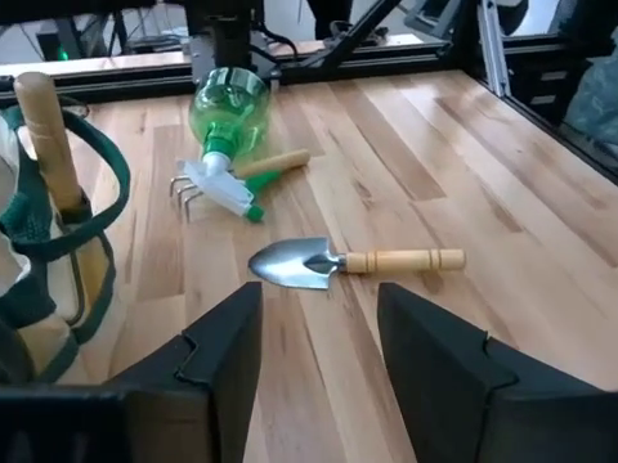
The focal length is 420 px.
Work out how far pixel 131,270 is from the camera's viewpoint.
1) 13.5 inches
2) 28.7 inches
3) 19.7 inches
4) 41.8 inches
1

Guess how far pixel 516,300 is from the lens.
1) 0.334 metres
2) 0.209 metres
1

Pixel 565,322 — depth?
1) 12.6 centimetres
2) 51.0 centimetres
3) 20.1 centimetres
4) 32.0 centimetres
4

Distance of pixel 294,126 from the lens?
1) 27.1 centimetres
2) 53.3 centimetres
2

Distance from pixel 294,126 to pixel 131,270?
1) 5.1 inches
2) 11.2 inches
2

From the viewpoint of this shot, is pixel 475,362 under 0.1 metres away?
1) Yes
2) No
1

